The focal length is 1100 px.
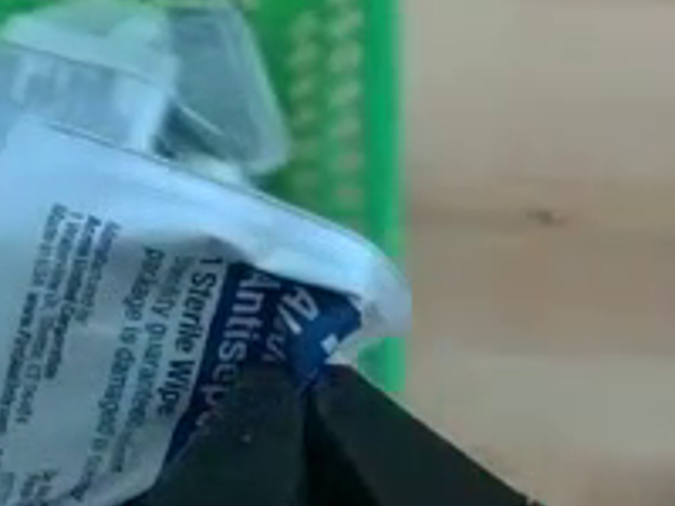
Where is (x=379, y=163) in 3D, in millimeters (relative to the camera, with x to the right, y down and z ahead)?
(7, -17, 208)

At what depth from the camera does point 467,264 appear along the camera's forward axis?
0.270 meters

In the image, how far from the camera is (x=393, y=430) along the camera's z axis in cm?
9.0

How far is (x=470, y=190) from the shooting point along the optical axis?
273 millimetres

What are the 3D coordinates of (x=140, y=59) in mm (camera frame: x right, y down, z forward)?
(-42, -41, 231)

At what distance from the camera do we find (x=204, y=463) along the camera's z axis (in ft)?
0.265

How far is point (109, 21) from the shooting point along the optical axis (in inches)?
9.14

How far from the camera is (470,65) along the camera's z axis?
10.86 inches

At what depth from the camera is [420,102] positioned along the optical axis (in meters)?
0.272

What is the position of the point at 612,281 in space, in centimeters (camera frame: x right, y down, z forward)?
(6.7, 0.7, 27.9)

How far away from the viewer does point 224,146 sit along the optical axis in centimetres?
23.8

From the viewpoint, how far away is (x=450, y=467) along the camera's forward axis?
0.269ft
